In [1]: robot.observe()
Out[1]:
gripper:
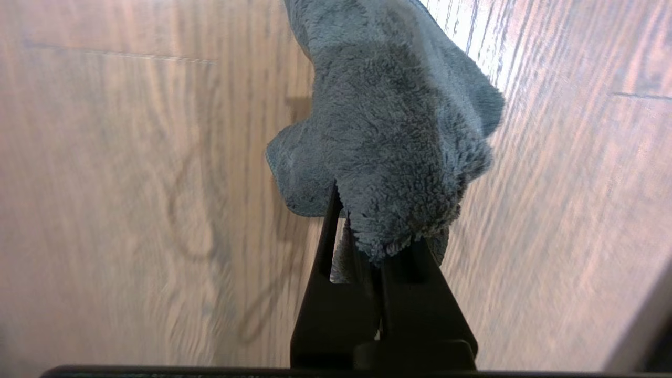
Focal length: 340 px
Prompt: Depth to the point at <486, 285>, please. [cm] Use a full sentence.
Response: Looking through the camera, the point at <486, 285> is about 28.0 cm away.

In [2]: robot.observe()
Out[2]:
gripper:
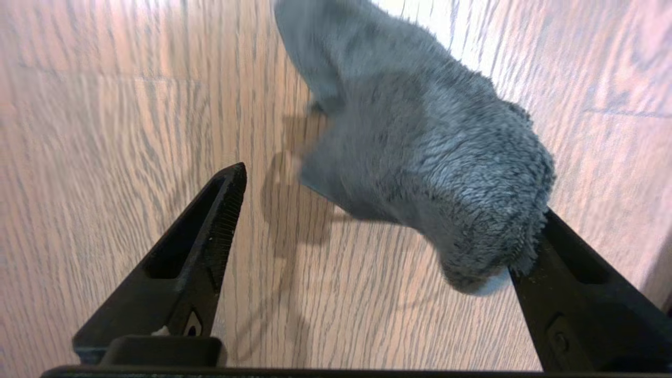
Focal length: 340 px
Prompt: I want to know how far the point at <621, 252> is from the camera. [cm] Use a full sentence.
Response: Along the camera's viewing axis, the point at <621, 252> is 26.6 cm out.

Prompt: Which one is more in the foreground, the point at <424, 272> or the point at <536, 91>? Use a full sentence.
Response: Between the point at <424, 272> and the point at <536, 91>, the lens is nearest to the point at <536, 91>.

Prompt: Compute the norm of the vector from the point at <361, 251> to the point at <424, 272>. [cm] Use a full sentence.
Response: The vector from the point at <361, 251> to the point at <424, 272> has a length of 5.6 cm.

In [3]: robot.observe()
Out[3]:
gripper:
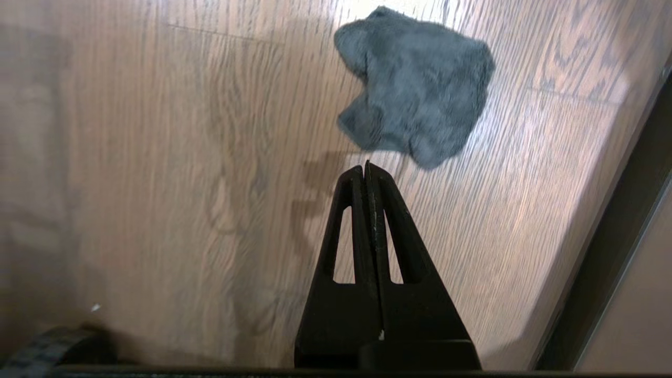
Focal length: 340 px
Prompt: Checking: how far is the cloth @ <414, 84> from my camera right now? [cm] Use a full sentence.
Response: The estimated depth of the cloth @ <414, 84> from the camera is 29.0 cm.

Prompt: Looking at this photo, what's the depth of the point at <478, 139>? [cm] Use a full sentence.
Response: In camera coordinates, the point at <478, 139> has a depth of 35.8 cm.

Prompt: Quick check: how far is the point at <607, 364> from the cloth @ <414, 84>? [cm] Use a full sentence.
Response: The Euclidean distance from the point at <607, 364> to the cloth @ <414, 84> measures 33.7 cm.

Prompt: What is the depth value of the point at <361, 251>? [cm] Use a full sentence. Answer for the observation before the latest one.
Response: Along the camera's viewing axis, the point at <361, 251> is 26.7 cm out.

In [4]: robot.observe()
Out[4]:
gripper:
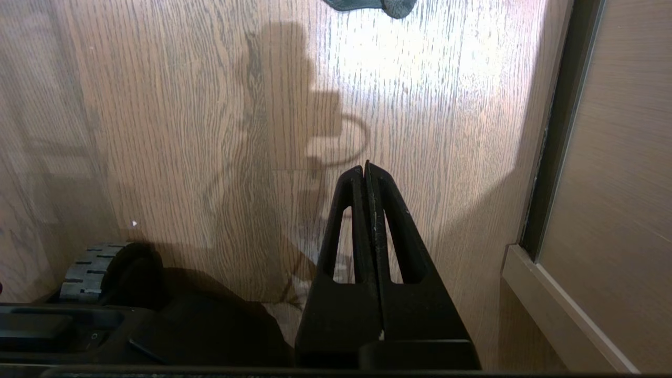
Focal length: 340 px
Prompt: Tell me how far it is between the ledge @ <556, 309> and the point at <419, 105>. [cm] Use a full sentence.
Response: The real-world distance between the ledge @ <556, 309> and the point at <419, 105> is approximately 30.9 cm.

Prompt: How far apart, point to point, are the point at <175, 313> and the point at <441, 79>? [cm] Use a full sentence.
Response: Measured point to point, the point at <175, 313> and the point at <441, 79> are 46.5 cm apart.

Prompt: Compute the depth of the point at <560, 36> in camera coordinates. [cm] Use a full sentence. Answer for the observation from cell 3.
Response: From the lens, the point at <560, 36> is about 32.4 cm away.

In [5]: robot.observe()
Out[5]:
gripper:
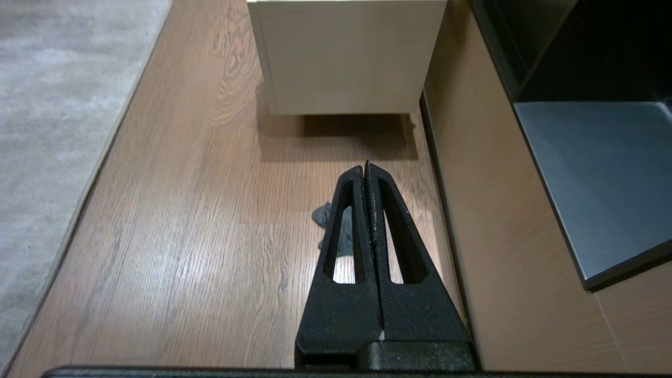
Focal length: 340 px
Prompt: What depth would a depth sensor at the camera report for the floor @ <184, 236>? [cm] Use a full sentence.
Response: The image puts the floor @ <184, 236> at a depth of 79.0 cm.

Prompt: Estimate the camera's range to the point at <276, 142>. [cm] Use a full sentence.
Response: In camera coordinates, the point at <276, 142> has a depth of 94.8 cm.

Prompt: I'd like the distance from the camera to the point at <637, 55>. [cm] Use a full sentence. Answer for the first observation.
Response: The point at <637, 55> has a depth from the camera of 20.3 cm.

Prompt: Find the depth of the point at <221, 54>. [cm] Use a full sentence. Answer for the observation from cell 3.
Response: Seen from the camera, the point at <221, 54> lies at a depth of 34.8 cm.

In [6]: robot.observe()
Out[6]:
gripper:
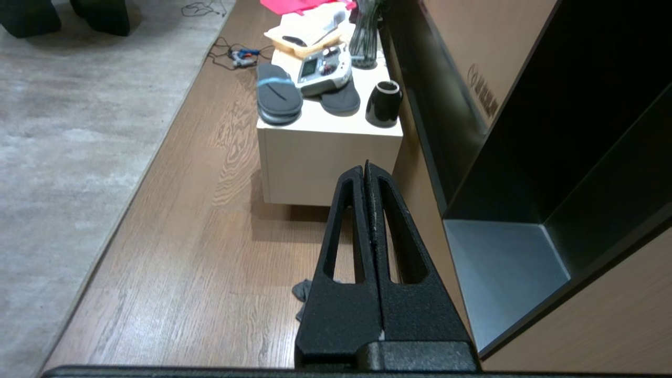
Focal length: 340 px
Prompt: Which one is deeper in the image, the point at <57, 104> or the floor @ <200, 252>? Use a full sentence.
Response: Of the floor @ <200, 252> and the point at <57, 104>, the more remote from the camera is the point at <57, 104>.

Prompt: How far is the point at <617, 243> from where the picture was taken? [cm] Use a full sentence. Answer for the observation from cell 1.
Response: Relative to the camera, the point at <617, 243> sits at a depth of 25.9 cm.

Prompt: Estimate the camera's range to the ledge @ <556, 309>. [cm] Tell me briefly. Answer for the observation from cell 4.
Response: The depth of the ledge @ <556, 309> is 40.6 cm.

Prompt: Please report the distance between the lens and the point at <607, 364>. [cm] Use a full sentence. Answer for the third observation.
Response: From the look of it, the point at <607, 364> is 32.6 cm from the camera.

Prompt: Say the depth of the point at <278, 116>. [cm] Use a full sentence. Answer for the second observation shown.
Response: Relative to the camera, the point at <278, 116> sits at a depth of 22.8 cm.

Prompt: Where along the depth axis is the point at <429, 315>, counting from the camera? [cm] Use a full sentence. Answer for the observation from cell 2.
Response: From the look of it, the point at <429, 315> is 29.1 cm from the camera.

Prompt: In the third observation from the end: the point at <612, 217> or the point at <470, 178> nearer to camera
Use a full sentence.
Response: Of the point at <612, 217> and the point at <470, 178>, the camera is closer to the point at <612, 217>.

